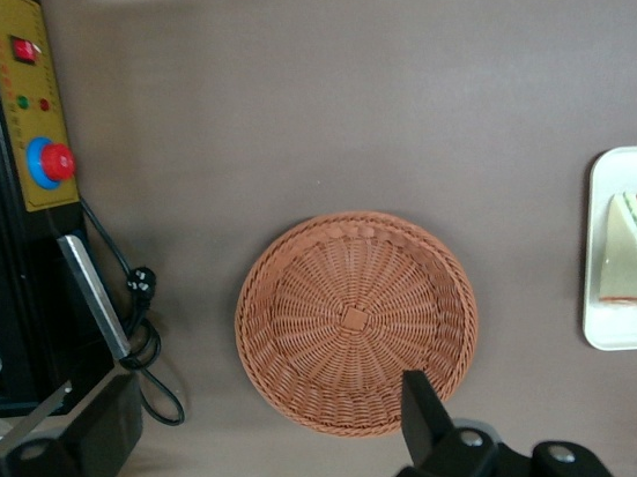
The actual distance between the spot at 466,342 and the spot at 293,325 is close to 9 in.
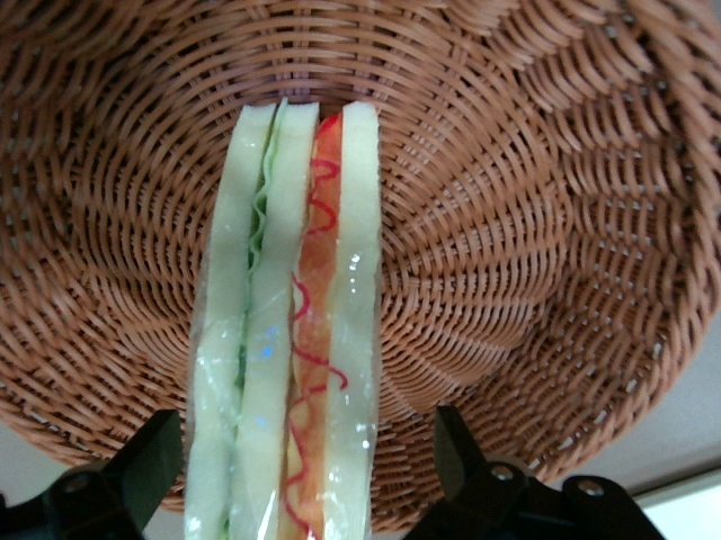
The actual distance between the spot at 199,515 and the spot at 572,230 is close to 7 in.
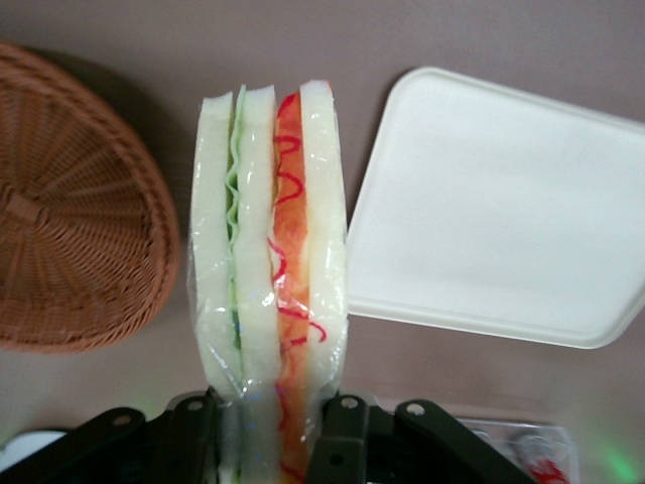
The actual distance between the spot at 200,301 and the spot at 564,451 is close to 28 in.
